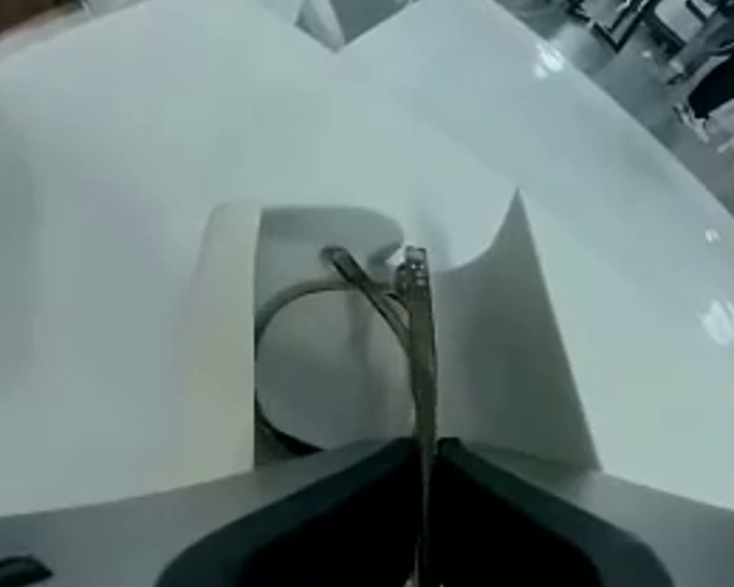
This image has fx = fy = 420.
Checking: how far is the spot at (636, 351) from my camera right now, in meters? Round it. 0.19 m
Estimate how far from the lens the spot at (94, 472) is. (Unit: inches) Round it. 4 in
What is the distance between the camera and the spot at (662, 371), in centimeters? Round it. 19 cm
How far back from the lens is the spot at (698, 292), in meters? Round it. 0.49 m
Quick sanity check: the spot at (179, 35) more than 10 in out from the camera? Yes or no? no
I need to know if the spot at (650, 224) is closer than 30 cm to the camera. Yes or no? no
